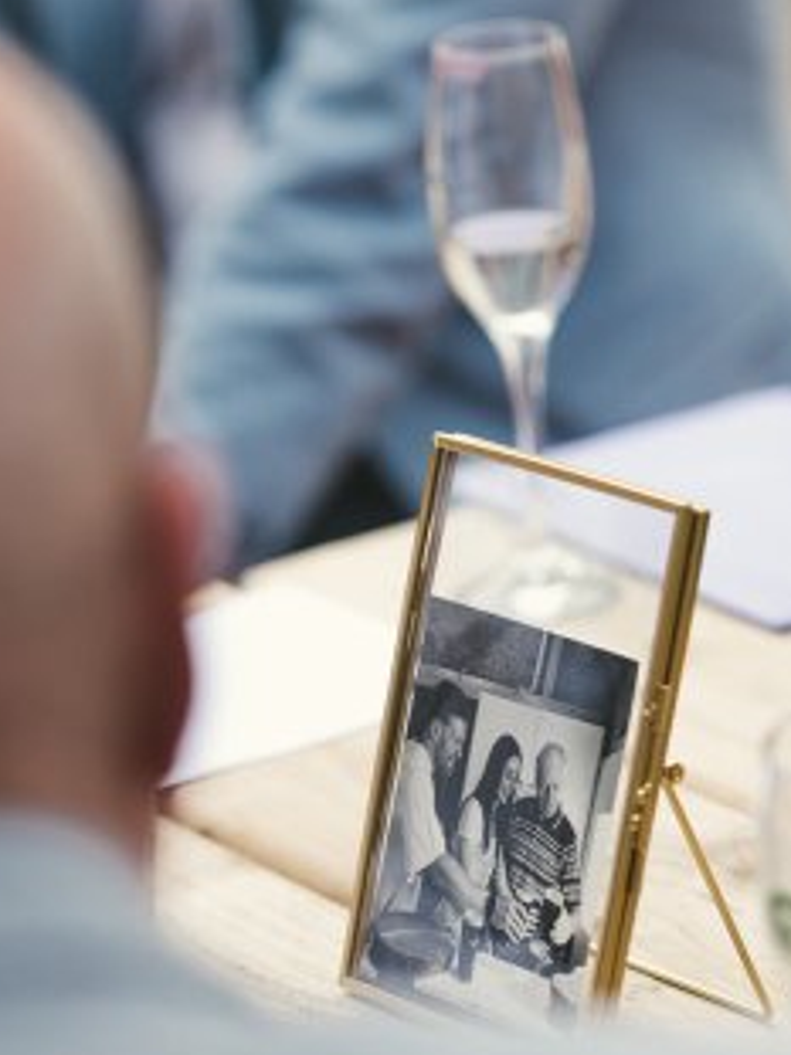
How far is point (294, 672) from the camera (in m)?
2.06
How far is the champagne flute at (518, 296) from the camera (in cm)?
214.0
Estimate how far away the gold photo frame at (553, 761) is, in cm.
166.4
